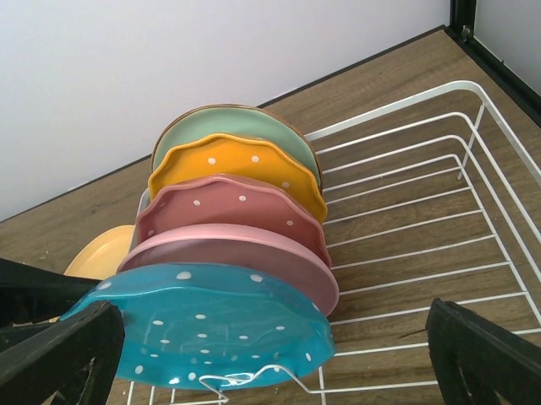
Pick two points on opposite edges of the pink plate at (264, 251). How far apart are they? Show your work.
True span ≈ 15.2 cm
Edge pixels: (145, 241), (335, 280)
Span in pixels = √((335 - 145)² + (280 - 241)²) = 194 px
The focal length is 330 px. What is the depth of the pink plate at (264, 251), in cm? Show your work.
Depth = focal length · true span / span in pixels = 330 · 15.2 / 194 = 25.9 cm
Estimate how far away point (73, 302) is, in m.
0.24
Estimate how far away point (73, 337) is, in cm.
7.3
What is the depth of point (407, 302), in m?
0.34
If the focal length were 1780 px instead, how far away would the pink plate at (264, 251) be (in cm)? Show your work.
Depth = focal length · true span / span in pixels = 1780 · 15.2 / 194 = 139.5 cm
